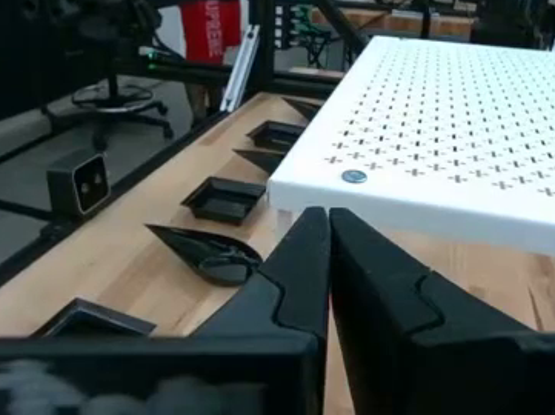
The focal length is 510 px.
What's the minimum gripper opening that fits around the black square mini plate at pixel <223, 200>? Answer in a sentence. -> The real-world width of the black square mini plate at pixel <223, 200> is close to 5.9 cm.
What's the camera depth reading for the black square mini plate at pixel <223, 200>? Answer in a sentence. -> The black square mini plate at pixel <223, 200> sits 45.9 cm from the camera.
